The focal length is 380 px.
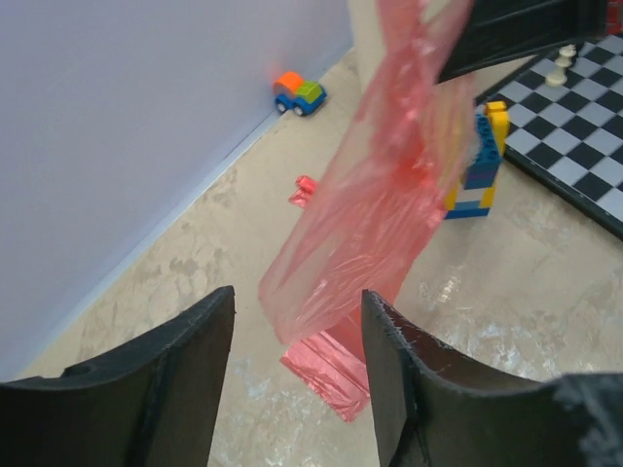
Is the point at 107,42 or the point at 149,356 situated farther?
the point at 107,42

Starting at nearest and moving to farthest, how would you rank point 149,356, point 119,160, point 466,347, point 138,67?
point 149,356, point 466,347, point 138,67, point 119,160

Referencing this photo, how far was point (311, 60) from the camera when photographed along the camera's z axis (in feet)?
2.328

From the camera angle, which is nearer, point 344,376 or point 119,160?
point 344,376

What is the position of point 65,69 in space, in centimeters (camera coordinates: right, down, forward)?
(-28.4, -18.8, 42.3)

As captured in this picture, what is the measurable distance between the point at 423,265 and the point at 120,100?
0.447m

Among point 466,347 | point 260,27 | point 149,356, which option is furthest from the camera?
point 260,27

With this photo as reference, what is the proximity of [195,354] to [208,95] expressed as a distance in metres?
0.559

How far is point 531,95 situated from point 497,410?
0.654m

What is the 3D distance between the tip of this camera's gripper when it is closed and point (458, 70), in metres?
0.168

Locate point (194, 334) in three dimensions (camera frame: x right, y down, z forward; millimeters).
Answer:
(-32, 25, 98)

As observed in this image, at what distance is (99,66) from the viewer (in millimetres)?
447

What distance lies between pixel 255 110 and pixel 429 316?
0.454 metres

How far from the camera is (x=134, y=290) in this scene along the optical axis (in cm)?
55.4

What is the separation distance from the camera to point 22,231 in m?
0.471

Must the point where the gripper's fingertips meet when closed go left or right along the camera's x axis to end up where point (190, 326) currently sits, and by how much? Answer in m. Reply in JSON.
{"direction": "left", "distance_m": 0.026}

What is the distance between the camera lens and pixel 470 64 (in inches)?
8.66

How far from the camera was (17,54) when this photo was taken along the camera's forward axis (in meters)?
0.386

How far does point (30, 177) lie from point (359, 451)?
19.48 inches

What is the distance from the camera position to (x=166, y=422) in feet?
0.267

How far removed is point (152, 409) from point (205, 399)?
3.9 centimetres

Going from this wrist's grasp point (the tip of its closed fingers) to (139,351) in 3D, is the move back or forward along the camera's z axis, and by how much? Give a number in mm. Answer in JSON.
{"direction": "back", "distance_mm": 64}

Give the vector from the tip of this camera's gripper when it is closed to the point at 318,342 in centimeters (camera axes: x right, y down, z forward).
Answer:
(1.0, 10.8, 32.3)

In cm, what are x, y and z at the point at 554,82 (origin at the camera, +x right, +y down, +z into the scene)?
(36.0, -23.5, 57.0)

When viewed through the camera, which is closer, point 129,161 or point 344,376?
point 344,376

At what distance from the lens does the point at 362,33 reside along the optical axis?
50.3cm

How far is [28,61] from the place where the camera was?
0.395 metres
